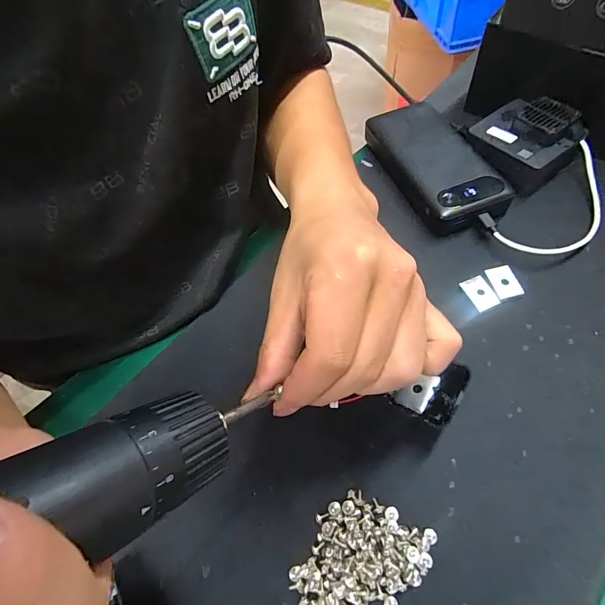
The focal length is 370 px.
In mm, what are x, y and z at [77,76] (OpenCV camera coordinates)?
(-102, -102, 167)

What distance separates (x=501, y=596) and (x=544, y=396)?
4.78 inches

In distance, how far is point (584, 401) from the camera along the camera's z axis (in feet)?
0.79

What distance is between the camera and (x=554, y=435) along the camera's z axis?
234 mm

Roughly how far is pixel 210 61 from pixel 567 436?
1.017ft

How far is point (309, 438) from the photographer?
0.24 meters

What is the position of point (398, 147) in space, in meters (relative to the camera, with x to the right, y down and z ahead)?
(0.093, -0.150, 0.357)

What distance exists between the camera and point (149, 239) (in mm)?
244

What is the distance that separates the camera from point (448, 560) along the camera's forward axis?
0.21 m

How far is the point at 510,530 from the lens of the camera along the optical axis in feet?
0.69

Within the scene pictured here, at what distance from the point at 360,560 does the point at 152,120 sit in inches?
10.59

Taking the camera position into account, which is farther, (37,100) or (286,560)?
(286,560)

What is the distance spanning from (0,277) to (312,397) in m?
0.17

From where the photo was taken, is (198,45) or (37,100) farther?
(198,45)

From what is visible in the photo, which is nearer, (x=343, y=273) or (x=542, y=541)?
(x=343, y=273)

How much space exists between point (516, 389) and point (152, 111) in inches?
11.14

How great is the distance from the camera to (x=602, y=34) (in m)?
0.29

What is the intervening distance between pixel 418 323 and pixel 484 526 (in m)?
0.14

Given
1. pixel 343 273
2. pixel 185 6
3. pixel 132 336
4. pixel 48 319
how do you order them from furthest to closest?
pixel 132 336 → pixel 48 319 → pixel 185 6 → pixel 343 273

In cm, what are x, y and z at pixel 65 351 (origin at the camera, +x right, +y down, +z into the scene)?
(-17.4, 3.6, 27.2)

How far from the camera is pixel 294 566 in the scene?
0.21 meters

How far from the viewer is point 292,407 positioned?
0.549ft

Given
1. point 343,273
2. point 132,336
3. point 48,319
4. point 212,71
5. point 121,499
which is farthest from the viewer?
point 132,336
